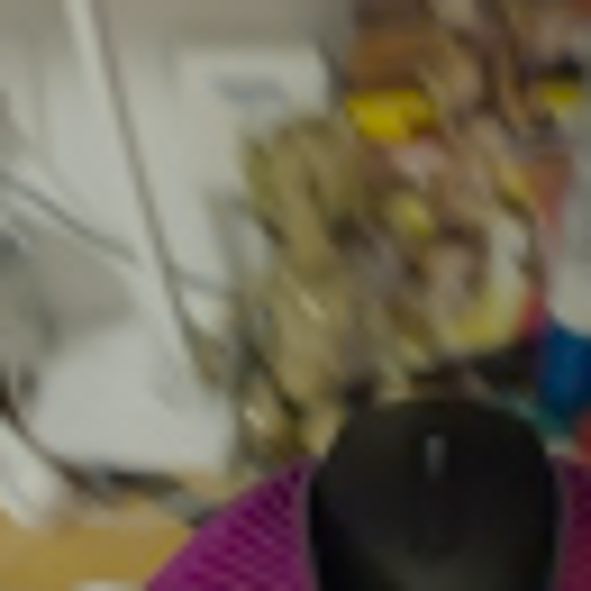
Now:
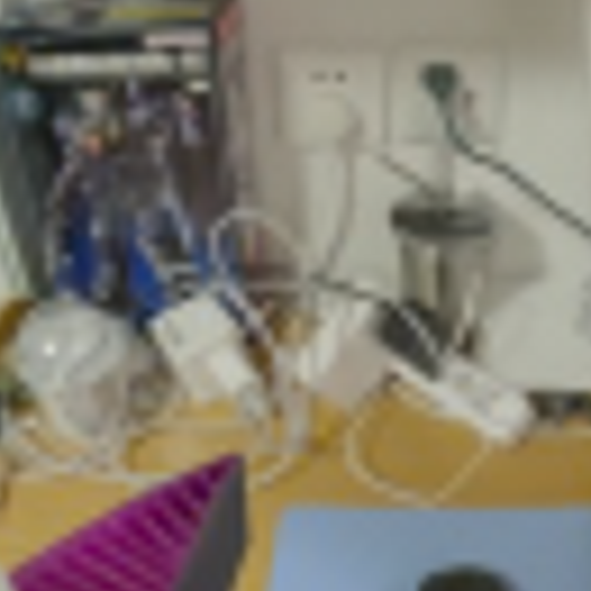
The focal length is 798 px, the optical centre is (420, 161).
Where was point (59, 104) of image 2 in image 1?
out of view
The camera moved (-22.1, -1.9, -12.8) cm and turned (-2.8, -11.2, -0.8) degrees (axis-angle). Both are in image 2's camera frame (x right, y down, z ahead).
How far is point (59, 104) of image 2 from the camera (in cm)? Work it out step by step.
Same point in image 1: out of view, so can't triangulate
Depth by eye ≈ 57.8 cm
